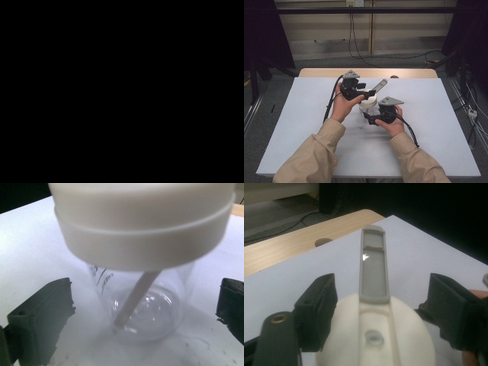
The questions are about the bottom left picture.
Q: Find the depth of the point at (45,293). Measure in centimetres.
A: about 7.6 cm
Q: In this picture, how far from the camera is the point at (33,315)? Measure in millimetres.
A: about 62 mm
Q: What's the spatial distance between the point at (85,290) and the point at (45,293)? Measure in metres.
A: about 0.101 m
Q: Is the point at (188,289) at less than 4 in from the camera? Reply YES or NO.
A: NO
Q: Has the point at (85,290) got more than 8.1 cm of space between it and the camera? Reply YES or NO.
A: YES
